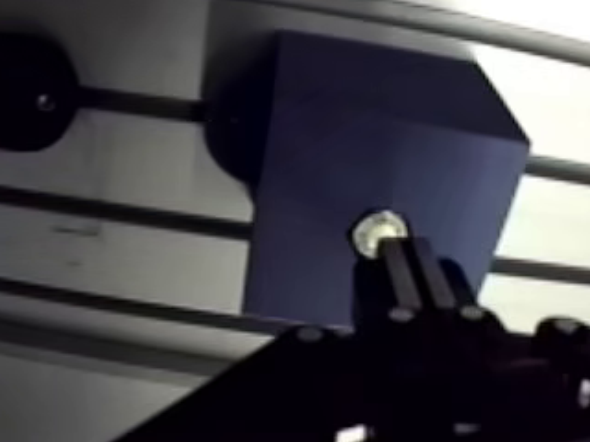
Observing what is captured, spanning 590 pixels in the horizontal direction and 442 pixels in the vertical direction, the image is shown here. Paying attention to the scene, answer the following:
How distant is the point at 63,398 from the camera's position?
1.082 feet

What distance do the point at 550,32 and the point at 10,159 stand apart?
8.63 inches

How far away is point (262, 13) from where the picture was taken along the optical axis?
0.245 meters

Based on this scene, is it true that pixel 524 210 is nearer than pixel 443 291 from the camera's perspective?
No

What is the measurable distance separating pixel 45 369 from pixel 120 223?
8.8 cm

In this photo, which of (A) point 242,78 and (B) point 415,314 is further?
(A) point 242,78

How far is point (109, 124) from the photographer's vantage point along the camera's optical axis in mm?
268

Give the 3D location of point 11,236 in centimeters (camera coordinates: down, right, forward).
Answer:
(0.8, -12.5, 29.5)

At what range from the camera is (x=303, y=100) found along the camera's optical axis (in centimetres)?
19.4

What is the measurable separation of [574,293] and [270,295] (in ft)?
0.541

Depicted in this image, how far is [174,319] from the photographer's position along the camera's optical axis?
0.322 meters

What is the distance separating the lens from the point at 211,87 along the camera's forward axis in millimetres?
260

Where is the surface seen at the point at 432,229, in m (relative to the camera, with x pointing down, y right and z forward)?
(0.003, 0.041, 0.209)

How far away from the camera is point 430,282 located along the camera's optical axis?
153mm

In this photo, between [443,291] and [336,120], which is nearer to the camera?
[443,291]

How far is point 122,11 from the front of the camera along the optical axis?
0.800 ft

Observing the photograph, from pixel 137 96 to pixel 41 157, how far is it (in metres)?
0.048
